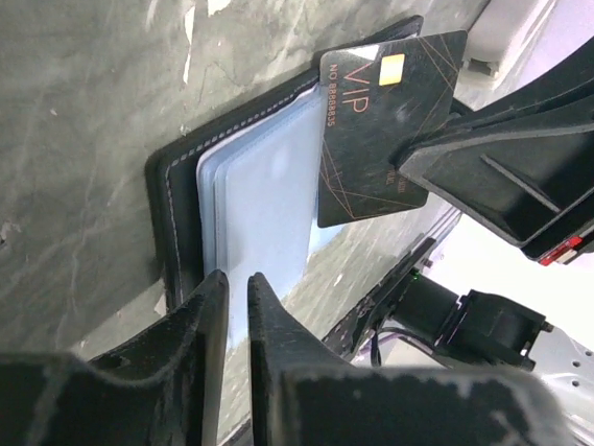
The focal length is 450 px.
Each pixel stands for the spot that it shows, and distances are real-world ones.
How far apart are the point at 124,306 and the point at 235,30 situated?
0.087 metres

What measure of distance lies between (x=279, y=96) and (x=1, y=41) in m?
0.085

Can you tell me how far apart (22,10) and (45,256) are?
0.177 feet

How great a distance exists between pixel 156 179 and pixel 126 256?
0.025m

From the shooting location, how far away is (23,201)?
0.294ft

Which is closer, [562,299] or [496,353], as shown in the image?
[496,353]

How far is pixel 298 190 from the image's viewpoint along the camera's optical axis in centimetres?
17.3

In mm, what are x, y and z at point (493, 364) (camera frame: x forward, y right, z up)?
(462, 193, -140)

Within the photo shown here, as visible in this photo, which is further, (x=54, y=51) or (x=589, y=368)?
(x=589, y=368)

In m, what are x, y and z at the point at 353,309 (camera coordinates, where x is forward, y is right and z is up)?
(0.430, 0.052, -0.082)

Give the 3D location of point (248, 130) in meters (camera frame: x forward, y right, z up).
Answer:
(0.136, -0.015, 0.028)

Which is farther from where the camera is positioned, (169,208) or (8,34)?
(169,208)

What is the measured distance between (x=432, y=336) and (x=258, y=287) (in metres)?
0.422

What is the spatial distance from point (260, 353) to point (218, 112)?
7.6 cm

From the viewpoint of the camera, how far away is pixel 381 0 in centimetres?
18.1

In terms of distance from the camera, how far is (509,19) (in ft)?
0.974

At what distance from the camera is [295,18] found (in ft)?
0.459

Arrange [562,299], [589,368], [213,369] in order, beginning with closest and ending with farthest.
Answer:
[213,369], [589,368], [562,299]

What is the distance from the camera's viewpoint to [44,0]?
75 millimetres

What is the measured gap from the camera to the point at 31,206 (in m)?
0.092

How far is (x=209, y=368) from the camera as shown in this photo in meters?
0.093

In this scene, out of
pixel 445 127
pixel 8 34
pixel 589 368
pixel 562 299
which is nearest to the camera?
pixel 8 34

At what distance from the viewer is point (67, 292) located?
0.369 feet
